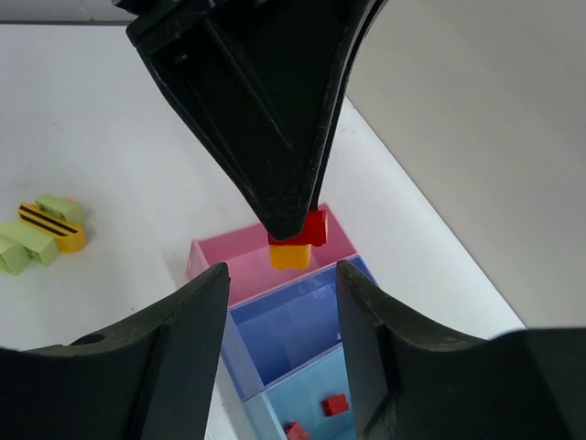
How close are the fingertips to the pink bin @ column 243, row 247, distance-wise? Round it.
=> About 27 cm.
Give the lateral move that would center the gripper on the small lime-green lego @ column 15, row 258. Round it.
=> 25 cm to the left.
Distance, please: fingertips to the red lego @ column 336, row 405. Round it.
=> About 27 cm.
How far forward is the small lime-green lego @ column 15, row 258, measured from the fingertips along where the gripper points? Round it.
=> About 11 cm.
